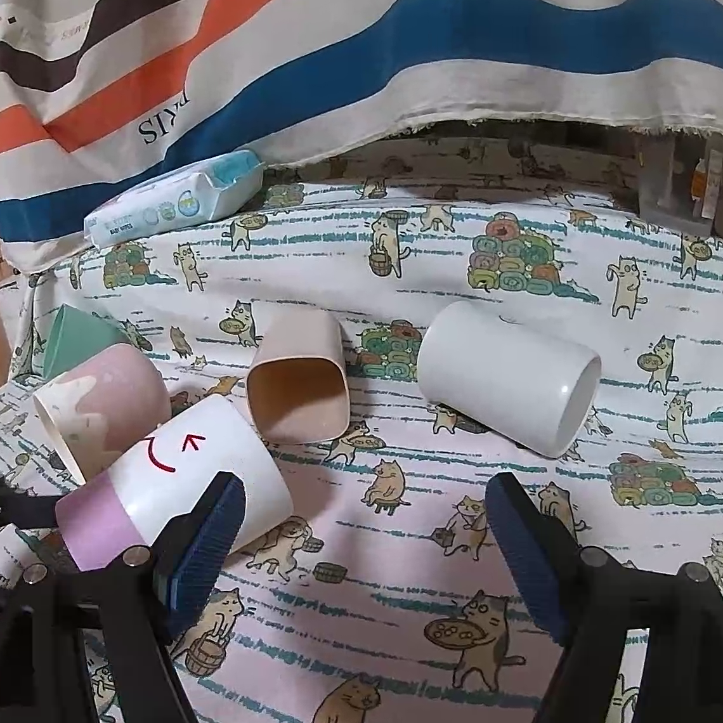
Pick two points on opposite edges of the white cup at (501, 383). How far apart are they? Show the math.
True span ≈ 7.1 cm
Edge pixels: (482, 423), (529, 327)
Span in pixels = √((529 - 482)² + (423 - 327)²) = 107 px
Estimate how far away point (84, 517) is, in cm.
13.4
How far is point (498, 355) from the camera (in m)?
0.235
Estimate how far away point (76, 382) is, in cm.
20.9
